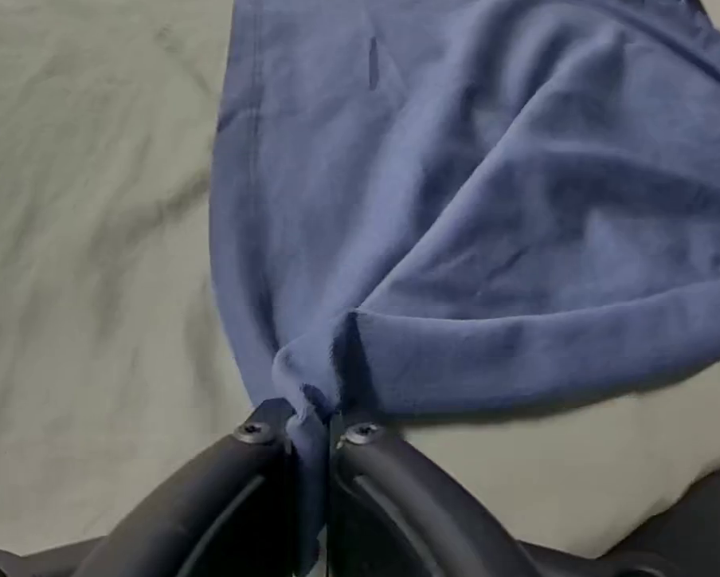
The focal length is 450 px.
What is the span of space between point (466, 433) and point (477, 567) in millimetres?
72

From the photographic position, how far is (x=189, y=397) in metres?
0.130

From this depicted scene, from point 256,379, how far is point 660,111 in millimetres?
290

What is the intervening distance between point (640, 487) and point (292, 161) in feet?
0.602

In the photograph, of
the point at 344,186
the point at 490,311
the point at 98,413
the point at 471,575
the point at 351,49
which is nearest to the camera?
the point at 471,575

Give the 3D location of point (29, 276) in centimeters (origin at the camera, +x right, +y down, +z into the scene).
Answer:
(-12.5, 0.1, 14.3)

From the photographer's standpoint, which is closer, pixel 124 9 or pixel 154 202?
pixel 154 202

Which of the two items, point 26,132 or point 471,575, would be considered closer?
point 471,575

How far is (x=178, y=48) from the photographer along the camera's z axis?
0.239 m

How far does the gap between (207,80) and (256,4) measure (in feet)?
0.336

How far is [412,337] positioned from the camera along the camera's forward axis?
0.136m

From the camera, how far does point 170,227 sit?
6.46 inches

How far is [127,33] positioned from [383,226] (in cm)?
23.7

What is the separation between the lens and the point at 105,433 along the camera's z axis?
0.120m

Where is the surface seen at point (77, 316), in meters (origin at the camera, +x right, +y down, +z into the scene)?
(-0.097, 0.013, 0.138)

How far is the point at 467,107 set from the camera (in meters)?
0.215

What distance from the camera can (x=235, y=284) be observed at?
0.493 feet

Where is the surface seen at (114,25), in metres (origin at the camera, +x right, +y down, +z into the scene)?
(-0.178, -0.187, 0.257)

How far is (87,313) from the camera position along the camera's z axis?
140 mm

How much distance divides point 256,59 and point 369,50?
68 mm

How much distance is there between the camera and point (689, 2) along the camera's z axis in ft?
1.113

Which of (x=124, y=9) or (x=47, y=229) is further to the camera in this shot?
(x=124, y=9)

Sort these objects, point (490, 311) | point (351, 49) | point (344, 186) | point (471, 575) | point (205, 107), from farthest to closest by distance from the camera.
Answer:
point (351, 49)
point (205, 107)
point (344, 186)
point (490, 311)
point (471, 575)
